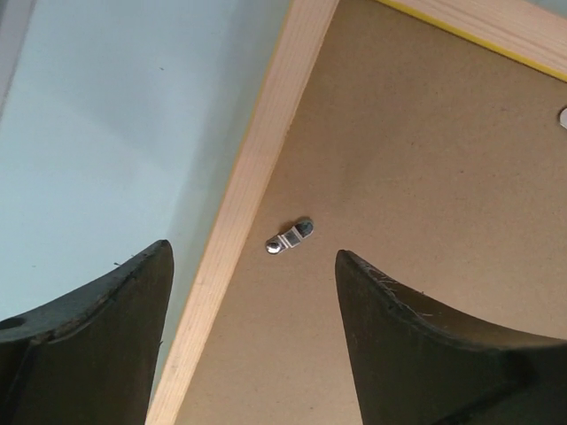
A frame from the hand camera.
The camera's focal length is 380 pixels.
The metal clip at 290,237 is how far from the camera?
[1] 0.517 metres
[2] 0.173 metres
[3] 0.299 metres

2

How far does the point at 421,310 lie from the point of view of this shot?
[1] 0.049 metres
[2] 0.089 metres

2

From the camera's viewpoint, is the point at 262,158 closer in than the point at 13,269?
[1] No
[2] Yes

2

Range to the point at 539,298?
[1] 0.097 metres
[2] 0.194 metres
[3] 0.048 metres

2

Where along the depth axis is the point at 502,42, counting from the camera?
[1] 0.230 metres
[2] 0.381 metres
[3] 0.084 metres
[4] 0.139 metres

4

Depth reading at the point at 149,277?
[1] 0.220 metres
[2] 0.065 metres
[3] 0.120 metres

3

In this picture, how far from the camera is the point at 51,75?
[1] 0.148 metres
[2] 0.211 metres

1

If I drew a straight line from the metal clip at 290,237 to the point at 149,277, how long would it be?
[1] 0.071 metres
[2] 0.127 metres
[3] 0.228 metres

1

